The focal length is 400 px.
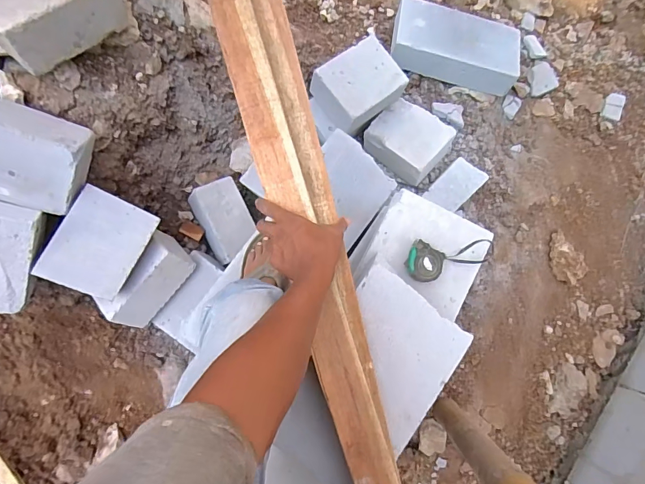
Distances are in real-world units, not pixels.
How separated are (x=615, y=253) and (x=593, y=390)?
1.401ft

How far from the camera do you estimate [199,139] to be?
103.3cm

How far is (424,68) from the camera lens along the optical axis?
3.955 ft

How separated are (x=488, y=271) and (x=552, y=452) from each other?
0.58 m

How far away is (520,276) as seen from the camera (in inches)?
45.47

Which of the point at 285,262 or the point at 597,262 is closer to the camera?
the point at 285,262

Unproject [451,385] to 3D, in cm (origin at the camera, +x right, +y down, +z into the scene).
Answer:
(39.3, 43.0, 117.0)

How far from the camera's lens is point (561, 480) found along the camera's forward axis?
1101 mm

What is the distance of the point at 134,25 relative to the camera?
0.84m

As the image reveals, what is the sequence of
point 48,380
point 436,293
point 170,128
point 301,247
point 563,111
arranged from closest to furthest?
point 301,247
point 436,293
point 170,128
point 48,380
point 563,111

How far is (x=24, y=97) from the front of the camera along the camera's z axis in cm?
80.8

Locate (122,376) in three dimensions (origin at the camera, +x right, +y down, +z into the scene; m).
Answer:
(-0.508, 0.347, 1.095)

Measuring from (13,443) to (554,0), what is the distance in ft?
7.06

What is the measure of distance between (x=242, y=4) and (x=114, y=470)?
0.58m

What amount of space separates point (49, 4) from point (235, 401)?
2.342ft

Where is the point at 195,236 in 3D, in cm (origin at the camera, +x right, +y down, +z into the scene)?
(-32.6, -1.6, 108.7)

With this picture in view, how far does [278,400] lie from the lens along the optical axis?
0.34 m

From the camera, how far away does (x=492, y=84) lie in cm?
118.6

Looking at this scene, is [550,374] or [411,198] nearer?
[411,198]

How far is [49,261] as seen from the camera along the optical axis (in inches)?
32.03

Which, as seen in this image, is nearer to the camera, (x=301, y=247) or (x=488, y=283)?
(x=301, y=247)

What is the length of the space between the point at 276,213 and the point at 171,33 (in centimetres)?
60.1

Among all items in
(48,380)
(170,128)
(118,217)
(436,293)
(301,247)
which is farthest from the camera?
(48,380)
